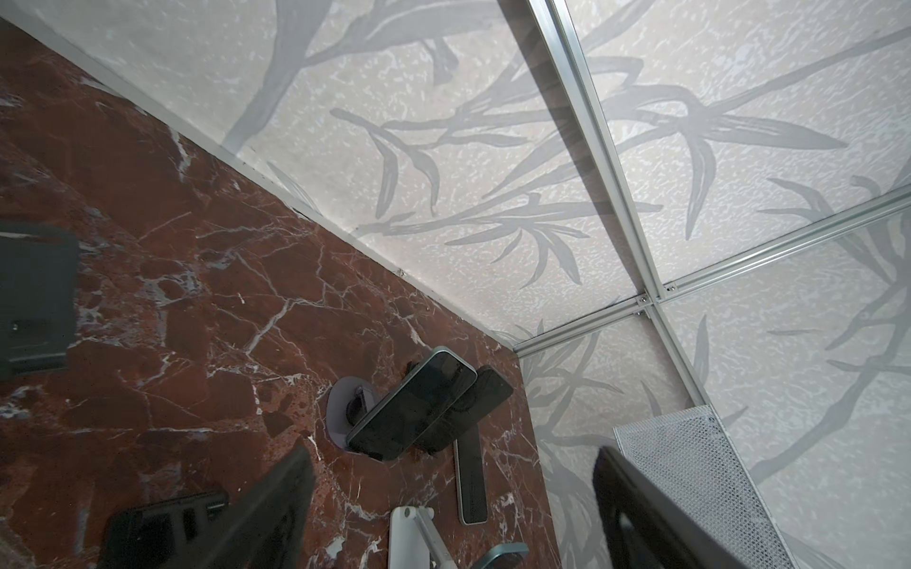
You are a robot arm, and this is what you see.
1. Toward which side edge of the image should the white stand at (413, 530) be moved to line up with the gripper? Return JSON.
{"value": "right"}
2. gripper left or right of the phone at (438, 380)? Return JSON.
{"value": "right"}
3. If someone slid the phone over to the white stand at (413, 530), would it travel up or down in the frame? Return JSON.
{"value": "down"}
4. To land on the white stand at (413, 530), should the grey stand at (343, 392) move up or down on screen? Return JSON.
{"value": "down"}
5. To line up with the gripper, should the grey stand at (343, 392) travel right or left across the picture? Return JSON.
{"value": "right"}
